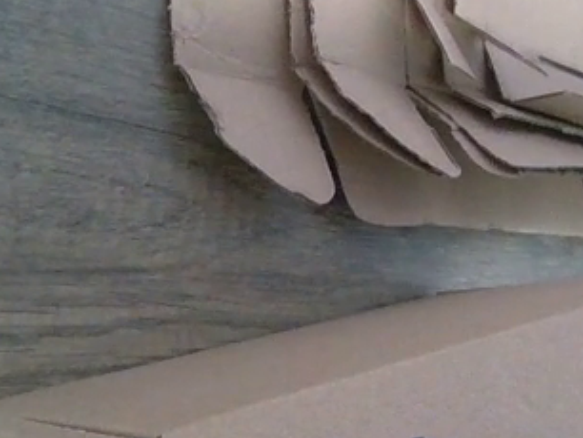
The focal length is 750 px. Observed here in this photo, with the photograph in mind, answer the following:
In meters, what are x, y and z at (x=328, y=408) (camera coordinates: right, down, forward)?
(0.006, 0.030, 0.119)

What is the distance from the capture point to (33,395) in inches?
8.03

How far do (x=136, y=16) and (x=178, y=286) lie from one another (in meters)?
0.093

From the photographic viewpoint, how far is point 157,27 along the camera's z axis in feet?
0.841

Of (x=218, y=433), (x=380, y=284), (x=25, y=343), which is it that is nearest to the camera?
(x=218, y=433)

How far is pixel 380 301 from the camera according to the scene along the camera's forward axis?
1.003 feet

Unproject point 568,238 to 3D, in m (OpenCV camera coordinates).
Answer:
(0.144, 0.010, 0.390)

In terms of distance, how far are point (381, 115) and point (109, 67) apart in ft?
0.326

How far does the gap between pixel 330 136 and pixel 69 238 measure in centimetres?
10.9

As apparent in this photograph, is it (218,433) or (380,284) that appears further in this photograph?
(380,284)

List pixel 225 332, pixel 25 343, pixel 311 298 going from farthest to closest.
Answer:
pixel 311 298 → pixel 225 332 → pixel 25 343

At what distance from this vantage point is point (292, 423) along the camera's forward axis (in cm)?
11.3

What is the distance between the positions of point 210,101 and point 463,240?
146mm

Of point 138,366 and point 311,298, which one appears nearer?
point 138,366

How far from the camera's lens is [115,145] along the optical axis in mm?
242

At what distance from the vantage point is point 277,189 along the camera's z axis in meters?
0.280

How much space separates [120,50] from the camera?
0.247 m

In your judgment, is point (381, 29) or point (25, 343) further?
point (381, 29)

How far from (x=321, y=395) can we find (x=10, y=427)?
2.74 inches

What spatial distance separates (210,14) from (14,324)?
0.126m

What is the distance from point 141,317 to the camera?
0.793 feet

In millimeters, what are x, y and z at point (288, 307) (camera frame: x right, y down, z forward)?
(-1, 33, 278)

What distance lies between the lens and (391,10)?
1.025 feet
